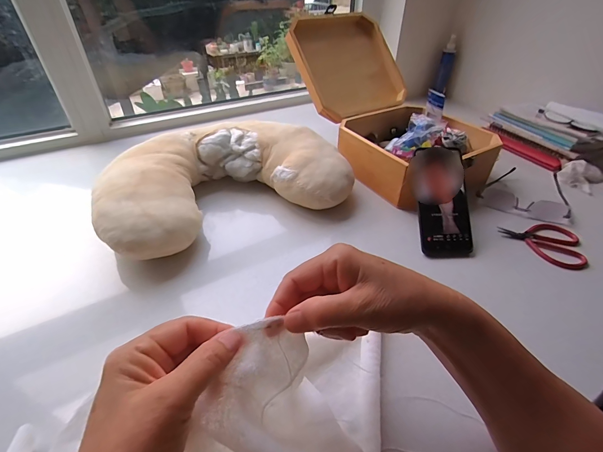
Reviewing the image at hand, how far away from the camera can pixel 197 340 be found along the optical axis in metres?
0.216

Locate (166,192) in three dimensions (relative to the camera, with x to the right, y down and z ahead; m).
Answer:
(-0.198, -0.050, 0.462)

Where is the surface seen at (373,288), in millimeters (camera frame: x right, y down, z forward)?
(50, 43, 219)

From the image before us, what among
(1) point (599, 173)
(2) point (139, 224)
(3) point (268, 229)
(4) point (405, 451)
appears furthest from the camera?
(1) point (599, 173)

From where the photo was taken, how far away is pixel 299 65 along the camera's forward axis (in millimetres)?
652

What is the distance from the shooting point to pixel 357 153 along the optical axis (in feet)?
1.951

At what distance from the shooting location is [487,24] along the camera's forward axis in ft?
2.641

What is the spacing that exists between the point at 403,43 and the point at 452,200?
63.4 cm

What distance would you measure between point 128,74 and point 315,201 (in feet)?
3.223

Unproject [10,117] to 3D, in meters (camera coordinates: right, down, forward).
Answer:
(-0.643, -0.241, 0.698)

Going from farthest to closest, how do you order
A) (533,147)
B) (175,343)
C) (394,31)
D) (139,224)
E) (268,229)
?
(394,31) → (533,147) → (268,229) → (139,224) → (175,343)

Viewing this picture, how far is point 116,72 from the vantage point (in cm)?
109.2

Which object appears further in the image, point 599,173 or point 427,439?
point 599,173

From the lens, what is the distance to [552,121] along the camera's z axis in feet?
2.312

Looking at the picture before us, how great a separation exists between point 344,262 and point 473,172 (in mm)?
455

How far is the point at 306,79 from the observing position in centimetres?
65.3

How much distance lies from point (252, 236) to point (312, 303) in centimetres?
29.5

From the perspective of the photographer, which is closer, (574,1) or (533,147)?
(574,1)

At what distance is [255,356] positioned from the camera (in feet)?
0.712

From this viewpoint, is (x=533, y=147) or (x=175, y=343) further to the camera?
(x=533, y=147)

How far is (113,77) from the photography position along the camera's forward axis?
1.104m

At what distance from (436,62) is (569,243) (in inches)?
27.32

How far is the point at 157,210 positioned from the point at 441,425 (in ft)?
1.323
